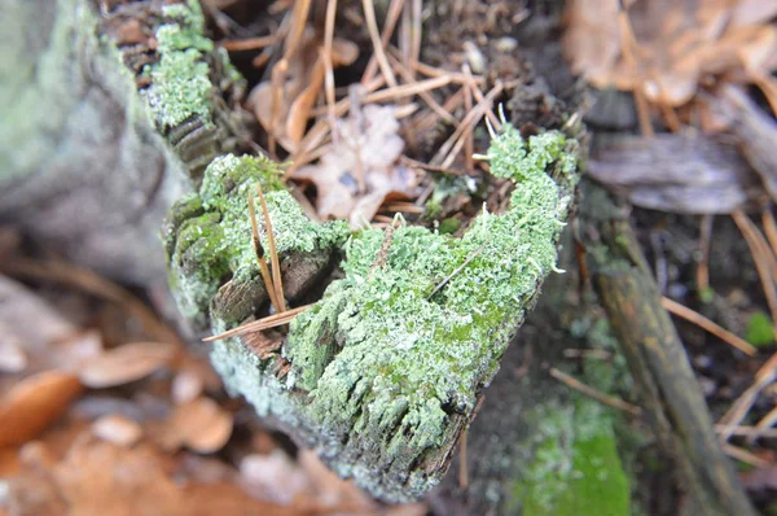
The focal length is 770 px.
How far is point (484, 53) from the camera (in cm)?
29.9
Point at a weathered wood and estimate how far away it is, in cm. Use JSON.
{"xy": [675, 173], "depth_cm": 34.3}
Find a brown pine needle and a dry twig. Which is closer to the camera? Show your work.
Brown pine needle: pixel (272, 254), depth ≈ 23.4 cm
Dry twig: pixel (707, 326), depth ≈ 35.9 cm
Comparison: 23.4 < 35.9
Closer to the camera: brown pine needle
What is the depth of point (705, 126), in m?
0.354
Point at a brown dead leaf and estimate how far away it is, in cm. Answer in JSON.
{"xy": [361, 167], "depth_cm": 27.6}
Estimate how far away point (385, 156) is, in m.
0.277
